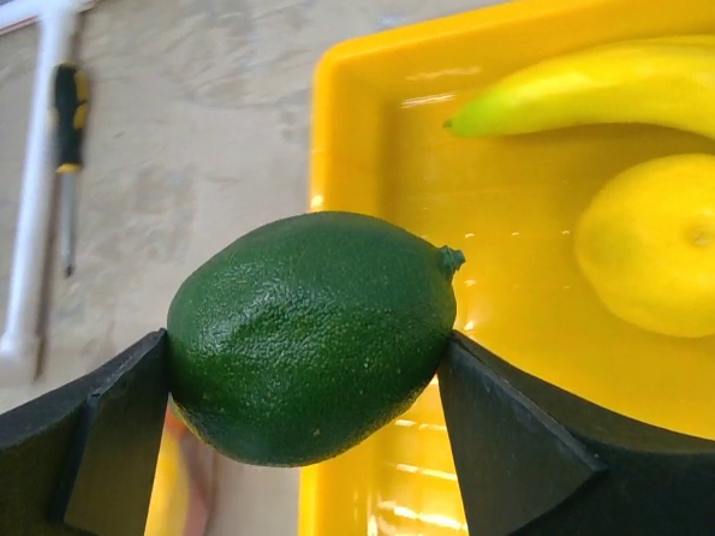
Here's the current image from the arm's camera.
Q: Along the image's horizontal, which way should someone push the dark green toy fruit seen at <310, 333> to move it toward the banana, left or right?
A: Right
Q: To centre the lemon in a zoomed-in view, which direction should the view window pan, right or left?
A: Right
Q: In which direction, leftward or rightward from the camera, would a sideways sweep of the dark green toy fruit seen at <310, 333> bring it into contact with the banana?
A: Rightward
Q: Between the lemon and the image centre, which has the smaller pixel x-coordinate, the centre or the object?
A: The centre
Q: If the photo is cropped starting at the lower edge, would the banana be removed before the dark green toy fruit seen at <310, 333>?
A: No
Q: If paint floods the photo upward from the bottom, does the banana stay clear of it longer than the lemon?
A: Yes
